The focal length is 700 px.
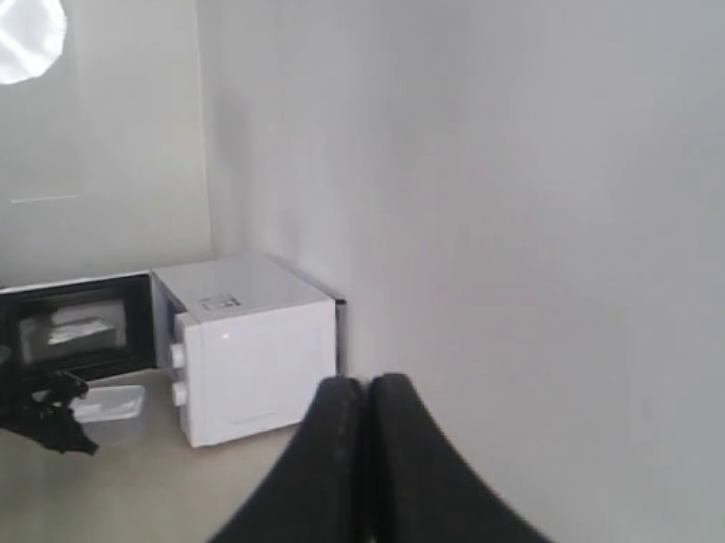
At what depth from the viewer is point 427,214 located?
42.15 inches

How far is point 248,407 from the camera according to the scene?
1.389 metres

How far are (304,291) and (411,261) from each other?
40.6 cm

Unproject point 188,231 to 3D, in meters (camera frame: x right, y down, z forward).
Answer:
(-0.558, -0.129, 2.253)

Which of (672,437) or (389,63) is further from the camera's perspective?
(389,63)

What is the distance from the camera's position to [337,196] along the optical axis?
4.455ft

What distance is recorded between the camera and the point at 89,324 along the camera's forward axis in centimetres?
172.7

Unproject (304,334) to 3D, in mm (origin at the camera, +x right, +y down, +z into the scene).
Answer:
(-115, 125, 1410)

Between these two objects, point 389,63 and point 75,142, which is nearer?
point 389,63

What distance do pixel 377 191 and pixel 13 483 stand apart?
0.836 m

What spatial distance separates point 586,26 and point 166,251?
1.746m

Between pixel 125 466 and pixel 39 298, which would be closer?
pixel 125 466

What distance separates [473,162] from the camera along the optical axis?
3.086 feet

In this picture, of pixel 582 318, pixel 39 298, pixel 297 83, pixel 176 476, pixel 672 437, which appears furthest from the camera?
pixel 39 298

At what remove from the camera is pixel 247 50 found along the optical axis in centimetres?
172.0

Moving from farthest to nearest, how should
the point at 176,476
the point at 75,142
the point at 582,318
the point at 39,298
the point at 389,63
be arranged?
the point at 75,142 → the point at 39,298 → the point at 176,476 → the point at 389,63 → the point at 582,318

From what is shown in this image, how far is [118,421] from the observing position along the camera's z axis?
1.457 m

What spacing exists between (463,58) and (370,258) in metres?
0.446

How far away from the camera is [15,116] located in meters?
1.954

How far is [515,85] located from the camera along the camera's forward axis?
84.2 centimetres

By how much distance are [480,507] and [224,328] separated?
1285 millimetres

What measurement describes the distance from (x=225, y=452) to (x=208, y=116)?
110.7 cm

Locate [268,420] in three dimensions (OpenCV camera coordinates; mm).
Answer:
(-186, 294, 1416)
